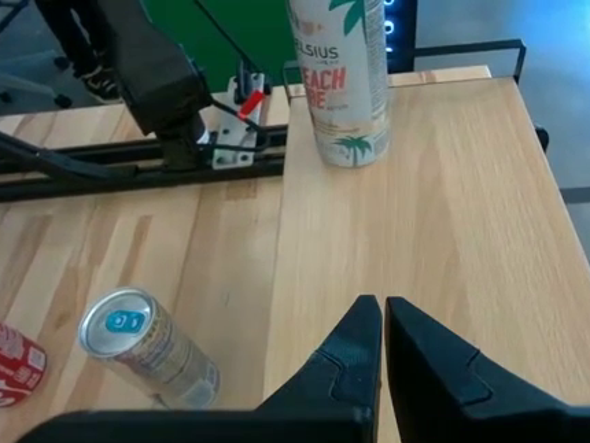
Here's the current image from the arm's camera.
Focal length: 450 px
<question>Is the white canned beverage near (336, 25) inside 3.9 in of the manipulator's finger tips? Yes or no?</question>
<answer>No.</answer>
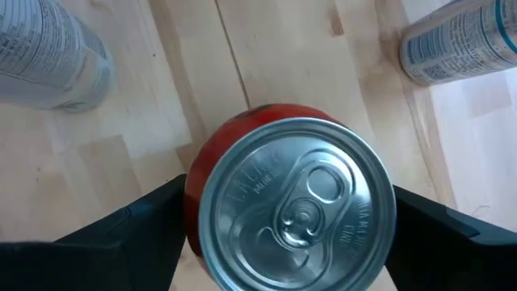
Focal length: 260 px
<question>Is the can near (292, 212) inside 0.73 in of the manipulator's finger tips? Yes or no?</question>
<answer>No.</answer>
